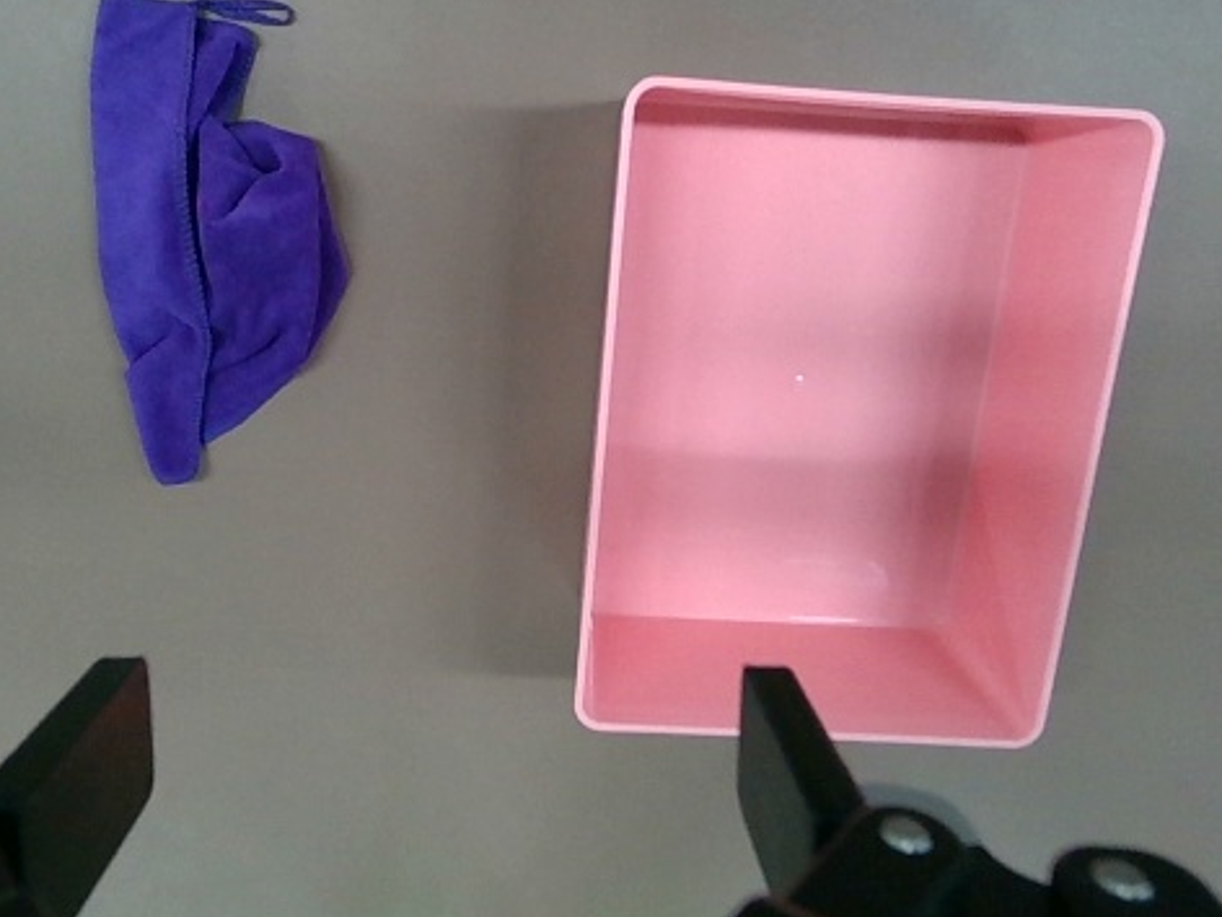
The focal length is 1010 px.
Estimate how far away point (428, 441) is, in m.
0.572
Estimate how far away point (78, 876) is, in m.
0.126
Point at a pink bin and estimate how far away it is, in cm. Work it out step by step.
Position in the image: (868, 291)
Endpoints: (842, 735), (894, 98)
Size in the image = √((894 − 842)² + (735 − 98)²) = 639 px
Real size ≈ 33.0 cm
Depth = focal length × real size / size in the image = 1010 × 33.0 / 639 = 52.2 cm
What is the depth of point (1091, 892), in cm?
9.4
